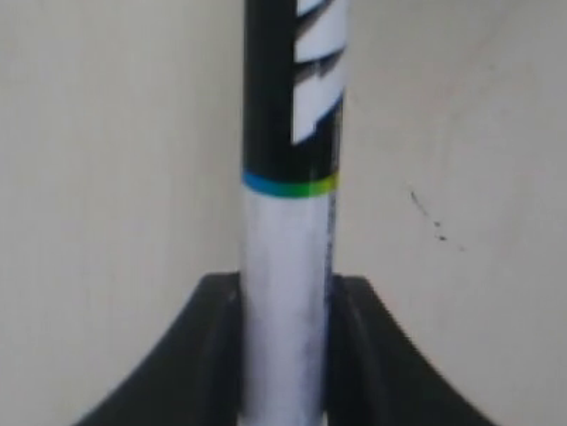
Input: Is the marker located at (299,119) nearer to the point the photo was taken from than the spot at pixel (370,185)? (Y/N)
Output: Y
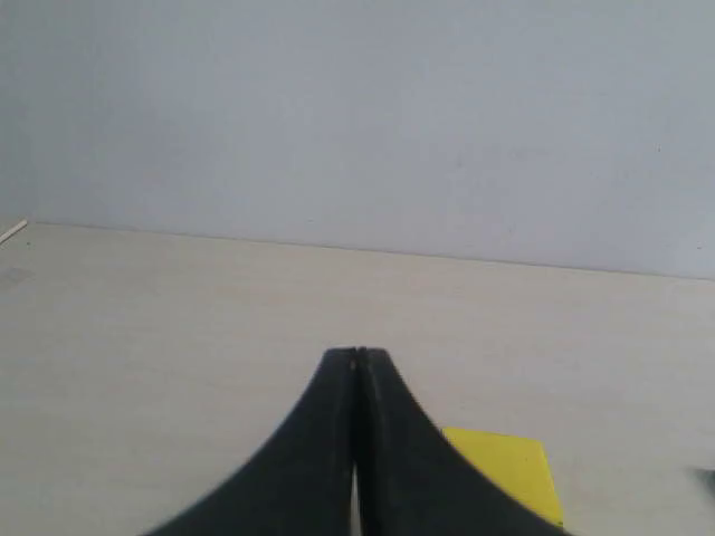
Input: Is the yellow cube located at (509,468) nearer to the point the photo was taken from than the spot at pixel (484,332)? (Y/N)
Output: Y
